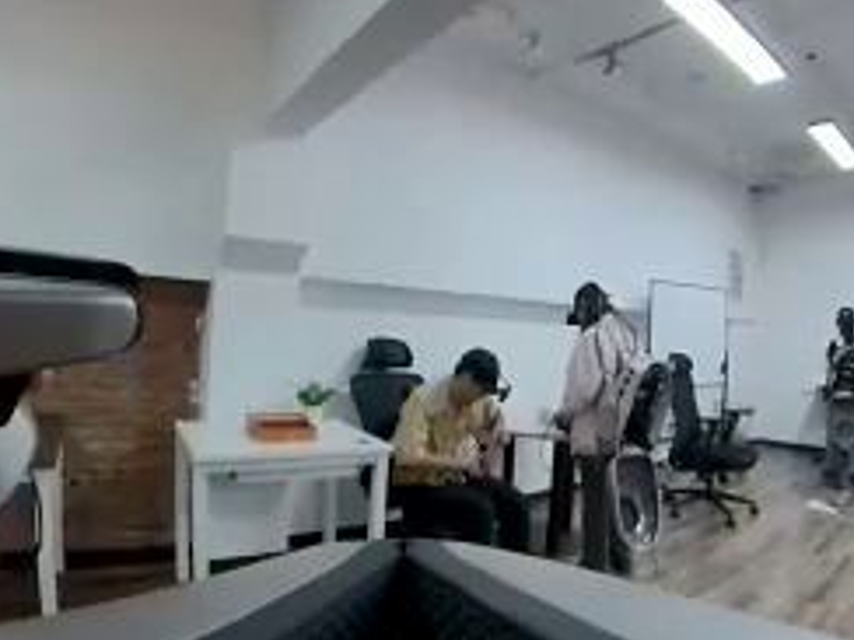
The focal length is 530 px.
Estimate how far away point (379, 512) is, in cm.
220.9
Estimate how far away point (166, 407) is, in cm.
250.7
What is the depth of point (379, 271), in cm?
314.4
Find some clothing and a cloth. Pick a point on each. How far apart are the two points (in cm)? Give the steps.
Clothing: pixel (432, 452), depth: about 253.2 cm
Cloth: pixel (596, 382), depth: about 242.4 cm
Gap across the image: about 86.2 cm
Depth gap = 253.2 - 242.4 = 10.8 cm
Straight-line distance = sqrt(gap across the image^2 + depth gap^2) = sqrt(86.2^2 + 10.8^2) = 86.9 cm
